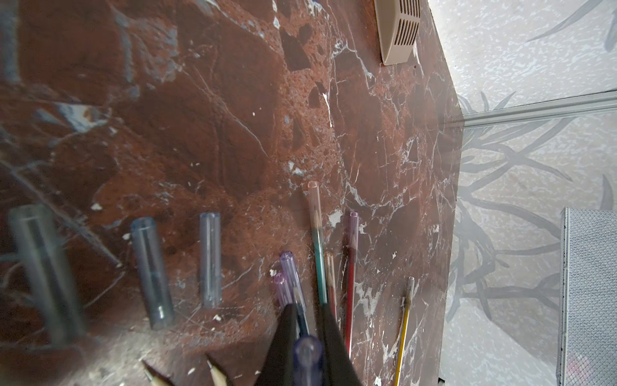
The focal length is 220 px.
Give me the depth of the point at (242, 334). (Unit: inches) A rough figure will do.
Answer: About 5 inches.
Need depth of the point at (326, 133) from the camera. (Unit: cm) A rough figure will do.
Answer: About 19 centimetres.
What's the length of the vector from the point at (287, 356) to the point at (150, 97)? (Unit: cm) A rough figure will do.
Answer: About 11 centimetres.
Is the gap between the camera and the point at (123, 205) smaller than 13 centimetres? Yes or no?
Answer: Yes.
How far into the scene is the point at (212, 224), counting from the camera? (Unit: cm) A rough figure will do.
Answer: About 11 centimetres.
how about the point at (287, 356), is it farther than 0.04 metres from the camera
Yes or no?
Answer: Yes.
